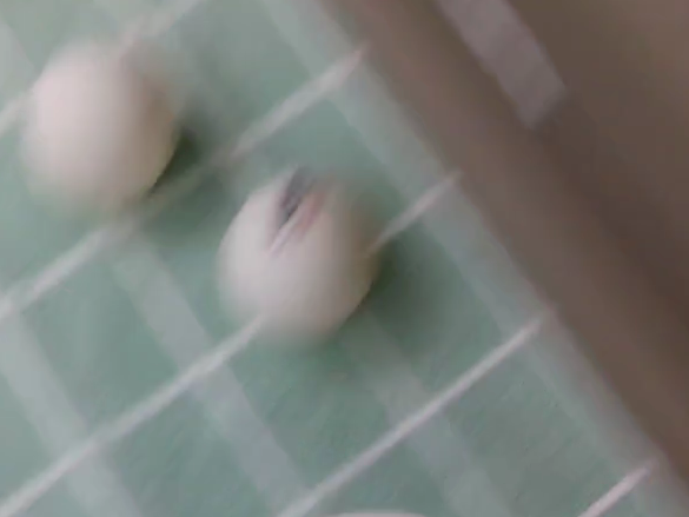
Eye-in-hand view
The z-distance from the camera to the spot at pixel (464, 316) is 276 millimeters.
The spot at pixel (643, 42) has a depth from the camera of 295 millimeters.
Relative to the camera, the spot at pixel (356, 350) sits at a depth of 275 millimeters.
